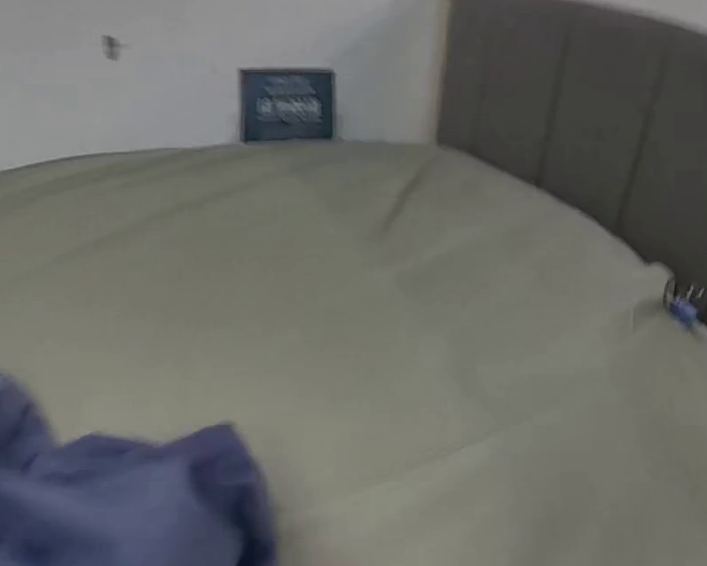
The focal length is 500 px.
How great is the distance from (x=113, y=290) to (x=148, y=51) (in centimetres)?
61.4

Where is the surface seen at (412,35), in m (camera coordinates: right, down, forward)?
(0.143, -0.487, 0.953)

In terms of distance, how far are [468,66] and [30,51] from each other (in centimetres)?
72.2

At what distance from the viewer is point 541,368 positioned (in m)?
0.344

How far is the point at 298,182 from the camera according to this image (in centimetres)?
62.8

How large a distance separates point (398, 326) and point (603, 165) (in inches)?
15.49

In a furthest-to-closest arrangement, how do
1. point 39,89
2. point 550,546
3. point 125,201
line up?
point 39,89 → point 125,201 → point 550,546

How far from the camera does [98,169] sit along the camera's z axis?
2.156 ft

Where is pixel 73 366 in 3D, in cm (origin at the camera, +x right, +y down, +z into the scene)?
(-17.9, 4.9, 28.6)

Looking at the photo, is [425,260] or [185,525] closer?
[185,525]

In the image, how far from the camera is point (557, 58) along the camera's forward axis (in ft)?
2.069

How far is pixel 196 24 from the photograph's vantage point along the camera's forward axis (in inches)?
31.78

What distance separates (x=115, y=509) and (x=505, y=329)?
0.995ft

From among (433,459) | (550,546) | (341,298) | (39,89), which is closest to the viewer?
(550,546)

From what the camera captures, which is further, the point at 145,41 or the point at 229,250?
the point at 145,41

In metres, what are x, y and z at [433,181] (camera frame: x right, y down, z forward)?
(0.107, -0.134, 0.666)

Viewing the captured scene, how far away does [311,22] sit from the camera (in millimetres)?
879

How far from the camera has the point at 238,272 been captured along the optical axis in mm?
409

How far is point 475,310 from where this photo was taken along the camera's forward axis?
1.292 feet

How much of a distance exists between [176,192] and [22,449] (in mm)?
413

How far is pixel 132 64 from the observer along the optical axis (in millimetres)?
792

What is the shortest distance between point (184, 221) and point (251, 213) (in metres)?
0.070

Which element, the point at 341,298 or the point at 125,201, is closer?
the point at 341,298
